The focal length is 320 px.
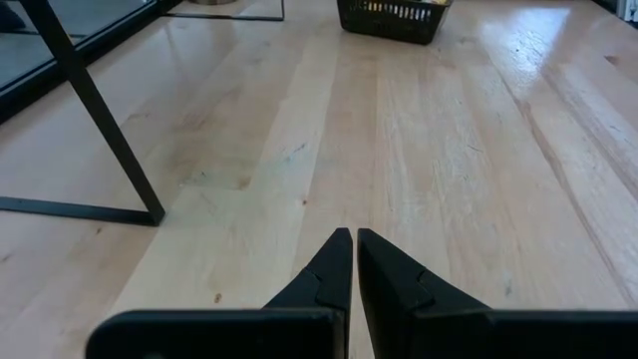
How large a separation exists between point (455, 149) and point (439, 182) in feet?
0.163

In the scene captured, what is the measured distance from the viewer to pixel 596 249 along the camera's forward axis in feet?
0.684

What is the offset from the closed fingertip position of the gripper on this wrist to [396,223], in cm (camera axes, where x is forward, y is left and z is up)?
(11.5, -4.2, -1.0)

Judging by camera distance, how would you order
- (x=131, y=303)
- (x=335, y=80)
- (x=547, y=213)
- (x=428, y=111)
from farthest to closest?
(x=335, y=80), (x=428, y=111), (x=547, y=213), (x=131, y=303)

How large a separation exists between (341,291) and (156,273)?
174mm

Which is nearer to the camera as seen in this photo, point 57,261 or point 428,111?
point 57,261

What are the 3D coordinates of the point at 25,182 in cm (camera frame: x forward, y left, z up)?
(25.5, 23.7, 0.0)

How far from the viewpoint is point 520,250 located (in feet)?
0.684

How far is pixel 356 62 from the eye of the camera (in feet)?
1.339

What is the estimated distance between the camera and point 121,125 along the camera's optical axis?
1.026 ft

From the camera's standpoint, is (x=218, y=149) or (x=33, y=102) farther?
(x=33, y=102)

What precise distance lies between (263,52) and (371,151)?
0.240 meters

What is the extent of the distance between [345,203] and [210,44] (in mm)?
347

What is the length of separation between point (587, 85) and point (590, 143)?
4.84 inches

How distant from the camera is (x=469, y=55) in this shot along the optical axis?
421 millimetres

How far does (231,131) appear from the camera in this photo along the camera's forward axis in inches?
11.96

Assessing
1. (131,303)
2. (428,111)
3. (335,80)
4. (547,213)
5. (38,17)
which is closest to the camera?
(38,17)

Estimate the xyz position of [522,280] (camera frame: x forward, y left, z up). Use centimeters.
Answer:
(19.3, -12.2, -5.9)

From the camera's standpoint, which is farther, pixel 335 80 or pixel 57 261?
pixel 335 80

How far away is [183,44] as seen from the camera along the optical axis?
0.452m

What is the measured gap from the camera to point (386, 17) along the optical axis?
0.434m

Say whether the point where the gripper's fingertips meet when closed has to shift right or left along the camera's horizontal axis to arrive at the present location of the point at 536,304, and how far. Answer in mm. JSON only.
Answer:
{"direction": "right", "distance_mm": 113}

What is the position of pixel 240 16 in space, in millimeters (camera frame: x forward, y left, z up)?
(532, 134, 276)

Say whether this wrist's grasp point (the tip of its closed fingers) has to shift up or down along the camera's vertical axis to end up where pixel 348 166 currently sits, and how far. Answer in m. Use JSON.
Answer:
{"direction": "up", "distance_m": 0.033}

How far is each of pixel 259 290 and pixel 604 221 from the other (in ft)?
0.790

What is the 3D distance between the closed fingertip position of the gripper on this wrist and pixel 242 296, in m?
0.107

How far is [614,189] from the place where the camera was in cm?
24.6
